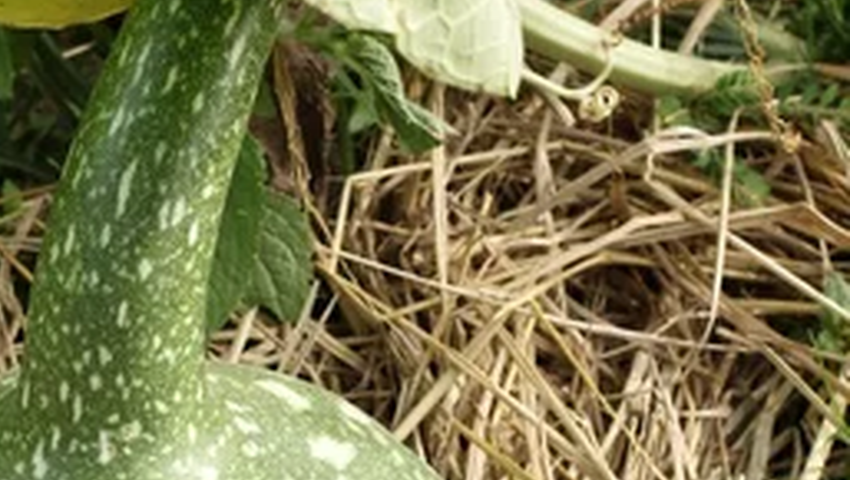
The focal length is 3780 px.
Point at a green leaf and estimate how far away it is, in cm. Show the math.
Position in the image: (236, 236)
Edge pixels: (216, 329), (253, 140)
Size in the image = √((253 - 216)² + (329 - 140)²) = 193 px
Physical size ≈ 5.5 cm
Distance from the camera = focal length × physical size / size in the image = 3780 × 5.5 / 193 = 107.7 cm
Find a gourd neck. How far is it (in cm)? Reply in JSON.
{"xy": [153, 183], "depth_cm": 94.0}
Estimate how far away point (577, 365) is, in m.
1.16
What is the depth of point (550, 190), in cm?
120.4
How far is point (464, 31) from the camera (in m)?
0.84
